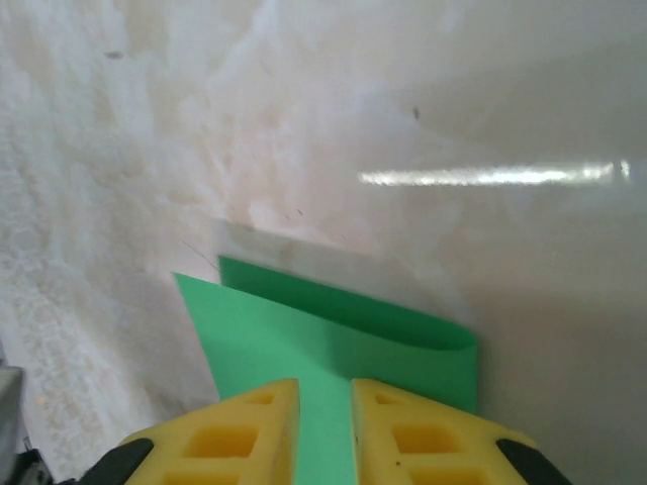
Q: Camera distance of the pale desk at (405, 101)?
A: About 8.2 cm
Q: I'd like the distance from the camera to the spot at pixel (103, 141).
A: About 18.0 cm
Q: Is the spot at pixel (114, 302) further back in the scene than the green sheet at (303, 324)? Return a boolean.
A: True
Q: Give me the direct distance from the green sheet at (303, 324) to the pale desk at (405, 101).
A: About 6.6 cm
Q: What's the camera depth reading for the spot at pixel (446, 426)?
A: About 6.9 cm
Q: depth of the spot at pixel (306, 34) relative to the spot at pixel (552, 333), how much more
A: About 2.0 cm
